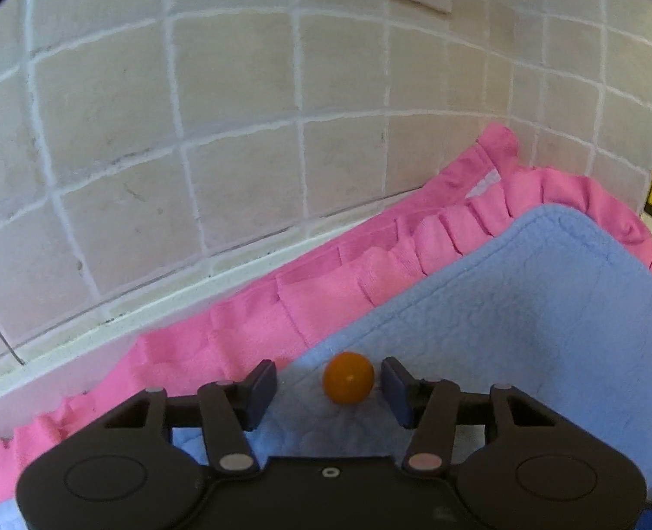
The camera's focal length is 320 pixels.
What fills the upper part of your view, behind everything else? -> A tiled wall
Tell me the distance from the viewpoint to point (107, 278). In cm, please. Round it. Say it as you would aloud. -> sixteen centimetres
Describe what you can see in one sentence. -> A small round orange object sits between the open black gripper fingers on a light blue quilted cloth, with pink ruffled fabric and a beige tiled wall behind it.
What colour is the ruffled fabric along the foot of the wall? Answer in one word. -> Pink
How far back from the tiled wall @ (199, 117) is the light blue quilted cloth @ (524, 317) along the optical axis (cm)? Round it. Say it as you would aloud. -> three centimetres
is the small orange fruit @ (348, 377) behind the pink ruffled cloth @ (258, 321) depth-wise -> no
